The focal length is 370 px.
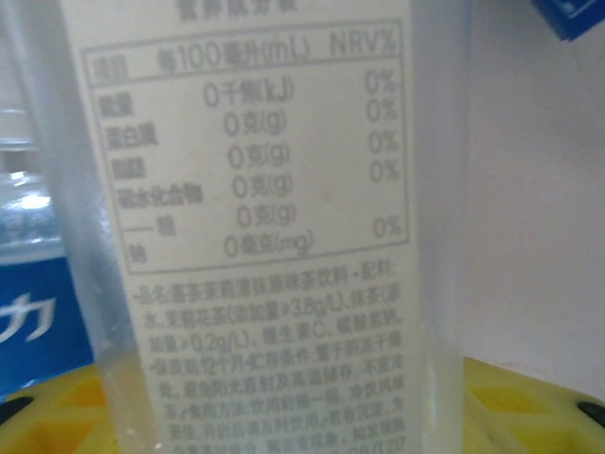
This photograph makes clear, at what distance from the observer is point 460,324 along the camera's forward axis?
114 mm

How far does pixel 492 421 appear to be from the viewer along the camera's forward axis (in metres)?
0.058

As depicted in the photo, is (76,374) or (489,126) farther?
(489,126)

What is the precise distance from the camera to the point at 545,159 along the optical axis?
101 millimetres

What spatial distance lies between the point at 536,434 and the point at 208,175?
64mm

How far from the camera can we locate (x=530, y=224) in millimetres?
106

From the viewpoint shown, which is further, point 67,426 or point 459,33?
point 459,33

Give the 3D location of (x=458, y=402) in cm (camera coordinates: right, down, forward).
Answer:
(2.7, 3.0, 6.4)

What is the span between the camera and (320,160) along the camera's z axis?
0.047 m

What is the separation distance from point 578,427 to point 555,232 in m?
0.064

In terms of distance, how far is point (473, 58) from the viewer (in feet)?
0.321

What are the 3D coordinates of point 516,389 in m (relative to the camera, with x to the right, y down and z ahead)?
(0.041, 0.030, 0.069)

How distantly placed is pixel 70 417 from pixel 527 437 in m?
0.073

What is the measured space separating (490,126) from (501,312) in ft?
0.184

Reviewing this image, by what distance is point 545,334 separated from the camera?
0.113 meters

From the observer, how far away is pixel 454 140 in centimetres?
10.2

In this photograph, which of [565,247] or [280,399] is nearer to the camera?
[280,399]
